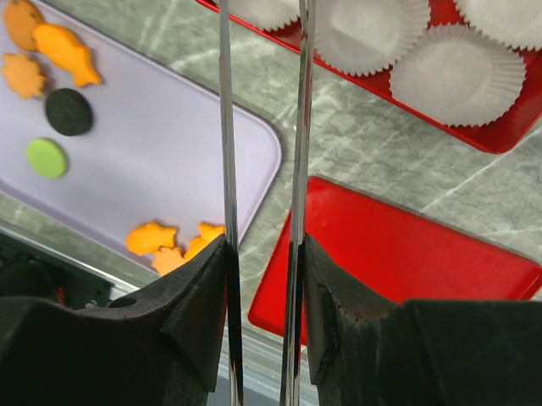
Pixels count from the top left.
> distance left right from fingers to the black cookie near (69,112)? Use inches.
About 7.9 in left, I think.
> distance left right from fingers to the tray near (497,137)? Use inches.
About 6.4 in right, I think.
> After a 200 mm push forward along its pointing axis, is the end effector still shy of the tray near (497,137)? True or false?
False.
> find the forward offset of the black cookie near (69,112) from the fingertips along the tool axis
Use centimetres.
19.0 cm ahead.
